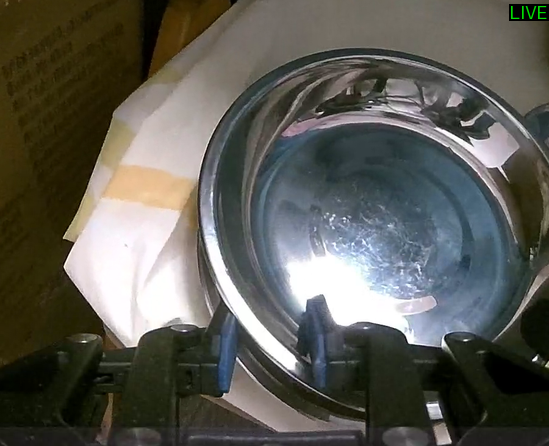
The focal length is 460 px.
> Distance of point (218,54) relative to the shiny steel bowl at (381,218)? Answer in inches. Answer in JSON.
{"result_in": 3.9}
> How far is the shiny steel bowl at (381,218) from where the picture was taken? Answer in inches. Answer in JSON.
{"result_in": 6.6}
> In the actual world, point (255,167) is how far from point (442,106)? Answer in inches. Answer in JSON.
{"result_in": 3.3}
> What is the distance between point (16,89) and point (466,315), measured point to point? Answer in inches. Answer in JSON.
{"result_in": 8.0}
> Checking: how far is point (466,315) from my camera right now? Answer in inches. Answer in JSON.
{"result_in": 6.4}
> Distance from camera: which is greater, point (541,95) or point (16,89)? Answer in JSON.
{"result": "point (541,95)"}
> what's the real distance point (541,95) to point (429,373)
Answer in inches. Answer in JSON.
{"result_in": 9.3}
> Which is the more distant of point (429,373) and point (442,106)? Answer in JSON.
{"result": "point (442,106)"}
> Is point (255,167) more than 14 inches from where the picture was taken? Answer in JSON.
{"result": false}
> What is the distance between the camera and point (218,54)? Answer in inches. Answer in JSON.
{"result_in": 7.5}
